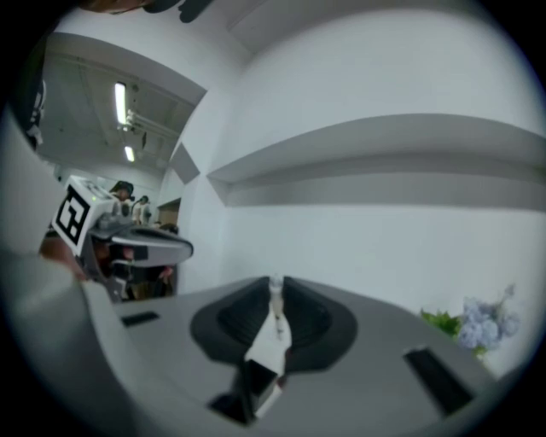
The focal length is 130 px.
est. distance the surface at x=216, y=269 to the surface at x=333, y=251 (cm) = 66
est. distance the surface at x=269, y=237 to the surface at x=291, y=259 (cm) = 13
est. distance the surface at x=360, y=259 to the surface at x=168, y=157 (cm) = 572
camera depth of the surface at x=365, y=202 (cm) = 32
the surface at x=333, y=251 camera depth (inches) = 14
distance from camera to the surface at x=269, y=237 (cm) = 51
